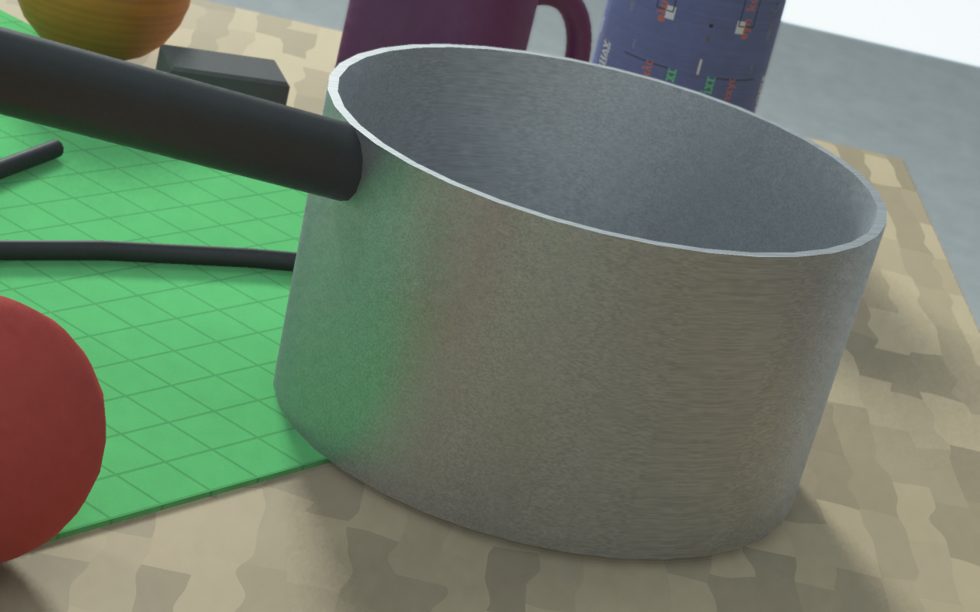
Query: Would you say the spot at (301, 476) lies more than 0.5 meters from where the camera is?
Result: Yes.
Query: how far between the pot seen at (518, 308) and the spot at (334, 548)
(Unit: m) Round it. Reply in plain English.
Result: The pot seen at (518, 308) and the spot at (334, 548) sit about 0.08 meters from each other.
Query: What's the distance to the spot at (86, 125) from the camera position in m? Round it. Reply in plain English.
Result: The estimated depth of the spot at (86, 125) from the camera is 0.65 meters.
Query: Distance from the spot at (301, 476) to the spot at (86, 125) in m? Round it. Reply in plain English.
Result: Going straight from the spot at (86, 125) to the spot at (301, 476) covers 0.12 meters.
